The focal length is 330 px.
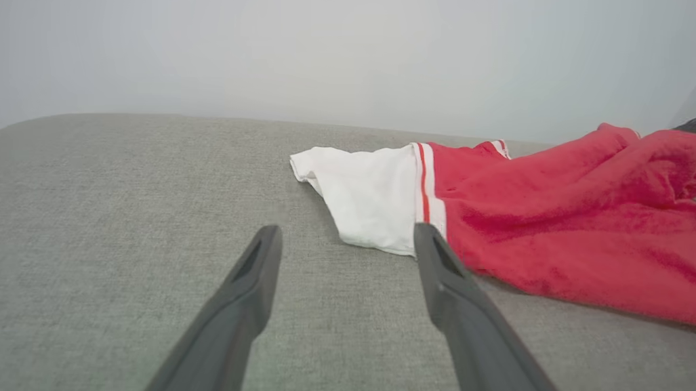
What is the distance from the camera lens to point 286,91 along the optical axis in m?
0.508

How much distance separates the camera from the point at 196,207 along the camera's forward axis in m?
0.232

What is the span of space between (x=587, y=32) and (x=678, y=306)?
461 mm

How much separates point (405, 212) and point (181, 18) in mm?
422

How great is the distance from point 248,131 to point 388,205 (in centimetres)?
17.6

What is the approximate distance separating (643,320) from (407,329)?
144 mm

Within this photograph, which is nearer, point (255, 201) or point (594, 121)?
point (255, 201)

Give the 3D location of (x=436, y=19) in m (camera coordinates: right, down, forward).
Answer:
(0.124, -0.248, 0.453)

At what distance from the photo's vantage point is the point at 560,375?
0.535ft

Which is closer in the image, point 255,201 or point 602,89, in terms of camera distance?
point 255,201

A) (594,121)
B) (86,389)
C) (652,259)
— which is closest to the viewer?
(86,389)

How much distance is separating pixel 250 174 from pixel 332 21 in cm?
29.4

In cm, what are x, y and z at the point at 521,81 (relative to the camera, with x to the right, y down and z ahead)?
(28.0, -18.4, 52.2)

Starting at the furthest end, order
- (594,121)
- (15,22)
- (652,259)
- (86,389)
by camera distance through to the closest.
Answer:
(594,121), (15,22), (652,259), (86,389)

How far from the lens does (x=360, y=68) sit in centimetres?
49.1

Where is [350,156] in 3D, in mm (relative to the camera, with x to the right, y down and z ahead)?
(1, -31, 263)

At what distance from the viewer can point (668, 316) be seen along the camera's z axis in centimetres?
18.5

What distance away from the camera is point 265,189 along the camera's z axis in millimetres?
251

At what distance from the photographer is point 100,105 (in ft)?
1.657

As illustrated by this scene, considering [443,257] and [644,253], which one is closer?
[443,257]

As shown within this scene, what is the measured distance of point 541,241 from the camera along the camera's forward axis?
0.210 m

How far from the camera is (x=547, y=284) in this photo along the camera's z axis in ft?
0.621

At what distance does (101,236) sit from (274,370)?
0.467 ft
